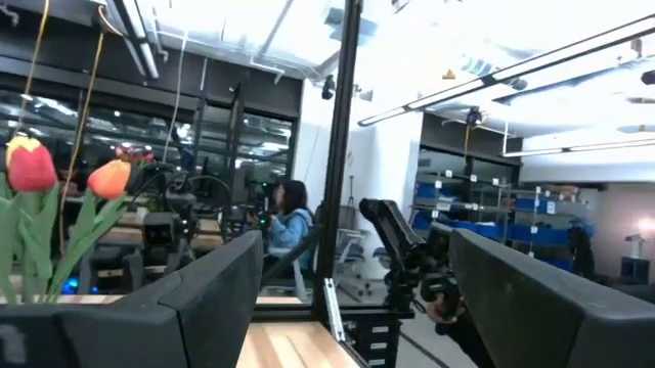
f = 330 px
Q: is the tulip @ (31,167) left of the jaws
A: yes
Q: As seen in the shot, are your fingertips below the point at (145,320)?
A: no
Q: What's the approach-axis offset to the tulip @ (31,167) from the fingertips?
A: around 8.4 in
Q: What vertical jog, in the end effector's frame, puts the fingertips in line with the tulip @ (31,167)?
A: 1.4 in down
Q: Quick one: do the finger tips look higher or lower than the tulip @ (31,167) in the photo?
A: lower
